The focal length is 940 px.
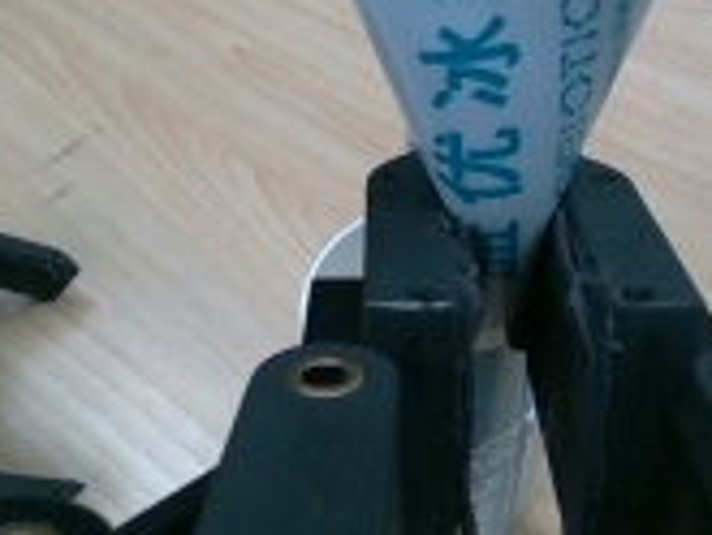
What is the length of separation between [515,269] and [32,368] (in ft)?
1.044

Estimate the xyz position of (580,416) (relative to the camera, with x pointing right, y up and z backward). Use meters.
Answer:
(0.019, -0.013, -0.082)

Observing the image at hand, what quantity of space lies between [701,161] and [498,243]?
0.354 metres

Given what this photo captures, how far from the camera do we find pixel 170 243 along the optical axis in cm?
40.7

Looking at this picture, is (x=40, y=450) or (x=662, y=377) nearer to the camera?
(x=662, y=377)

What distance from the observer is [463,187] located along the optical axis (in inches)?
3.32

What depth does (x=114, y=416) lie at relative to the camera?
0.361 metres

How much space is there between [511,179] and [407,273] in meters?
0.012

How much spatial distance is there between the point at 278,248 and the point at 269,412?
333 mm

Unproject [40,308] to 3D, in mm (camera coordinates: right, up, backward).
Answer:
(-127, -16, -393)

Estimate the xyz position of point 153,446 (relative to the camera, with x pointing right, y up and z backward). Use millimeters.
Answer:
(-72, -64, -352)

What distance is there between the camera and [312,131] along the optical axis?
17.30 inches

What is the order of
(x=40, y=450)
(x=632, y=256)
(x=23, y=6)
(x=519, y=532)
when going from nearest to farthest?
(x=632, y=256), (x=519, y=532), (x=40, y=450), (x=23, y=6)

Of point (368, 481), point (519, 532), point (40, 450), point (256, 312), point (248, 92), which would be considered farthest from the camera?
point (248, 92)

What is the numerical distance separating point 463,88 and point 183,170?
37.1cm

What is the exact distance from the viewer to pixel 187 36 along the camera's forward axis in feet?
1.605

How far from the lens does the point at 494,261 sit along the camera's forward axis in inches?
3.65

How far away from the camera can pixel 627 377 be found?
77 millimetres

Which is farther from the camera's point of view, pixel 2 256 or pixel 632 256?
pixel 2 256

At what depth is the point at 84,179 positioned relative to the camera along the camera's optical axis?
43.4 centimetres

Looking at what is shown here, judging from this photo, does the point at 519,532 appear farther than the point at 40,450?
No

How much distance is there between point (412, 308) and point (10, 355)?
33.5 centimetres

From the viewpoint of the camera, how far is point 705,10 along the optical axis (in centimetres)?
47.4
